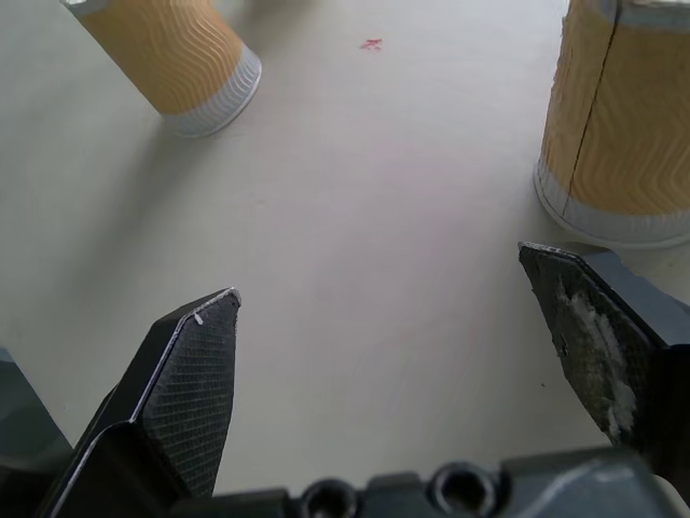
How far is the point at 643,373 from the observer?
61 millimetres

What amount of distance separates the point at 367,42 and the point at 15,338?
25.3 centimetres

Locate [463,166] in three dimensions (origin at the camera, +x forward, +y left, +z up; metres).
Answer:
(0.190, -0.055, 0.042)

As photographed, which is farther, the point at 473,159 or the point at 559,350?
the point at 473,159

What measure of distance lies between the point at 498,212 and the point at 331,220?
73 mm

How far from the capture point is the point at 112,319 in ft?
0.69

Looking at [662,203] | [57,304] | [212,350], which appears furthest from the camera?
[57,304]

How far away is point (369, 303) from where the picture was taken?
0.17 meters

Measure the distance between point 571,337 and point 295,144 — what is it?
178mm

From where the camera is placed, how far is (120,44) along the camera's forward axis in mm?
211

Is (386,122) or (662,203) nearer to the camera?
(662,203)

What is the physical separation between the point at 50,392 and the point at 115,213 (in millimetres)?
100

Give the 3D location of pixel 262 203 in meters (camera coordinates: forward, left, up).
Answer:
(0.214, 0.039, 0.029)

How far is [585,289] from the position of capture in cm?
7.4

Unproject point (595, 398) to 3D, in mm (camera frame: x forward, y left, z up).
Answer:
(74, -45, -24)

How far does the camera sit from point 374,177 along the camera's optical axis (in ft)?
0.66

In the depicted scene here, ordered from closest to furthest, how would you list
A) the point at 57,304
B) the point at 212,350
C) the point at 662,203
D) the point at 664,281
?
the point at 212,350 → the point at 662,203 → the point at 664,281 → the point at 57,304

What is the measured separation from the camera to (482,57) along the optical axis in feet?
0.70

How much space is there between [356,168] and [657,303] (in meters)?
0.16

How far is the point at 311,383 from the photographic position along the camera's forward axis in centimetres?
16.6

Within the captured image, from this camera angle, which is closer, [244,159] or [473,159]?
[473,159]

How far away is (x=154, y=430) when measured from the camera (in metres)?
0.06

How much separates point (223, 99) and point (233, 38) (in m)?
0.03
